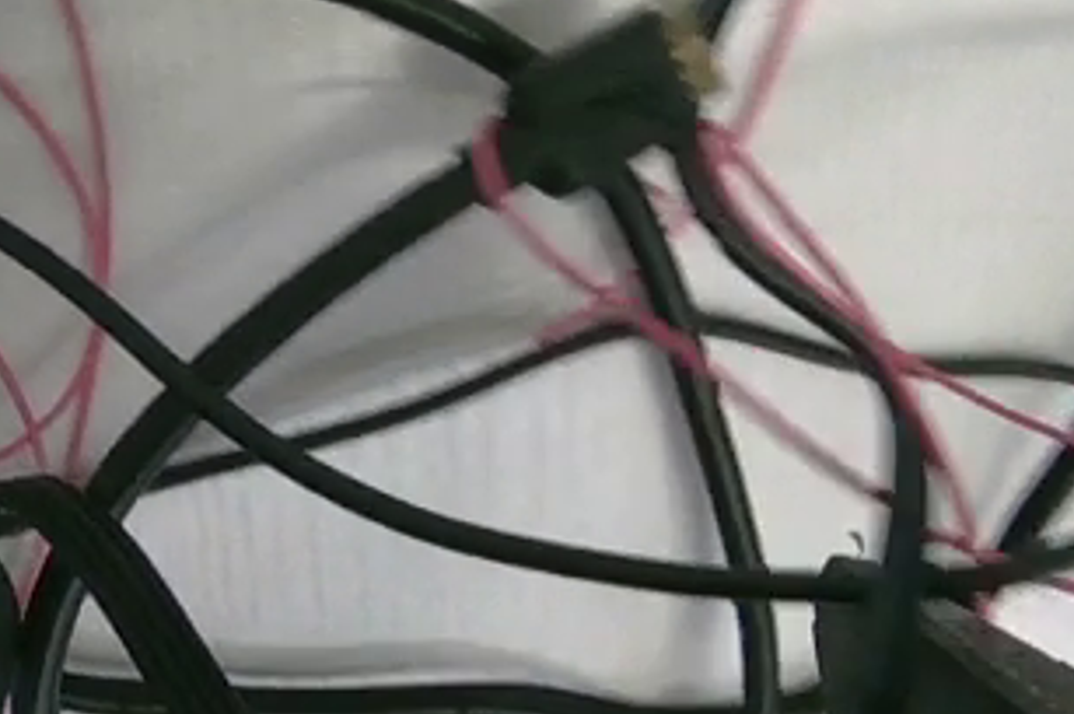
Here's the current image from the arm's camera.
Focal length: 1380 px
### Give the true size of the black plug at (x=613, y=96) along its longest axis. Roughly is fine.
Approximately 3 cm

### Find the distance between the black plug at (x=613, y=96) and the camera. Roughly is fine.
Approximately 16 cm

